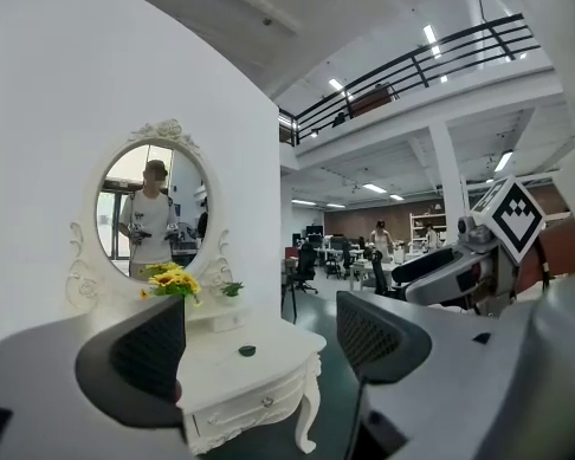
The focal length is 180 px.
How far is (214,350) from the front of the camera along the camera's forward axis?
1.698ft

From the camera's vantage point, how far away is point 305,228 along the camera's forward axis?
571.2 cm

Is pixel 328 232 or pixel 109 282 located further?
pixel 328 232

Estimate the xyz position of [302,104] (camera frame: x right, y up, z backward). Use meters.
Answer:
(0.532, 3.741, -4.587)

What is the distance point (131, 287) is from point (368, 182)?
5.20m

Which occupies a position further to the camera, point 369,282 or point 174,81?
point 369,282

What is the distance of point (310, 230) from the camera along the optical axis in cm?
575.5

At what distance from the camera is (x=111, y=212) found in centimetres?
45.6

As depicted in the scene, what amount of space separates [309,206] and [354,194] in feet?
4.77

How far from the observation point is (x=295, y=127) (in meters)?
3.44

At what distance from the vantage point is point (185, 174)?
25.96 inches

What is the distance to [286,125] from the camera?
3.40 m

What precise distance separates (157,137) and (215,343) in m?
0.81

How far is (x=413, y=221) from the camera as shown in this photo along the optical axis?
523.3cm

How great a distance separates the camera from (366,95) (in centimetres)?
245.2

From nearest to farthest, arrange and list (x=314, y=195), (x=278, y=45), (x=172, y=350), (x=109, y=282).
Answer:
(x=172, y=350)
(x=109, y=282)
(x=278, y=45)
(x=314, y=195)

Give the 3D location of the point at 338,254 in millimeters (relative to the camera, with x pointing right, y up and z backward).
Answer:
(1581, -777, -5479)

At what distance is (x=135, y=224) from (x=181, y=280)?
0.929ft

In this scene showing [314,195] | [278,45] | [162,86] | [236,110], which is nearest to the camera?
[162,86]

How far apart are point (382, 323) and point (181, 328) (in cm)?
8.8

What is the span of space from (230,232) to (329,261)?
5080 millimetres

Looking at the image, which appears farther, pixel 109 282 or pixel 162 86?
pixel 162 86

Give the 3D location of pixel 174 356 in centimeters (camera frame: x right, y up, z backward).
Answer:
(-5.0, -6.1, -6.6)
